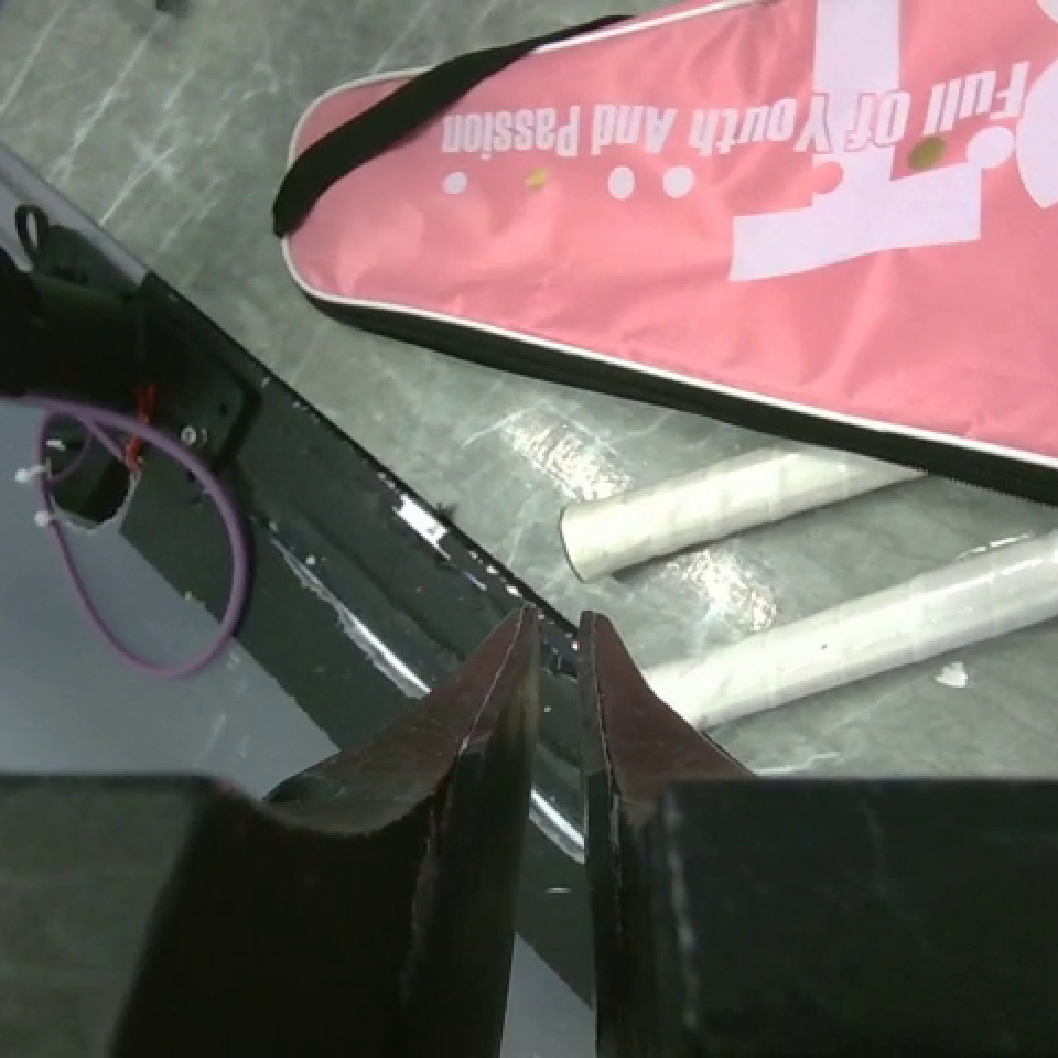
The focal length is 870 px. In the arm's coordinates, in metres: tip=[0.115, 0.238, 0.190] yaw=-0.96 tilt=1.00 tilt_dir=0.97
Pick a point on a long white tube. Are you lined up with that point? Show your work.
Long white tube: at (1015, 585)
Where the gripper would land if lowered straight down: (819, 592)
Offset right in the image ≈ 0.063 m
Offset up in the image ≈ 0.005 m
Image right, in the arm's axes = (cos(yaw), sin(yaw)) = (cos(-0.96), sin(-0.96)) = (0.574, -0.819)
Image up, in the arm's axes = (-sin(yaw), cos(yaw)) = (0.819, 0.574)
Move = offset right · image right + offset up · image up = 0.063 · (0.574, -0.819) + 0.005 · (0.819, 0.574) = (0.040, -0.049) m
Target = tip + move = (0.115, 0.238) + (0.040, -0.049) = (0.155, 0.189) m
Distance to move = √(0.040² + (-0.049)²) = 0.063 m
Lined up (within 0.02 m)? 0.063 ≥ 0.02, so no
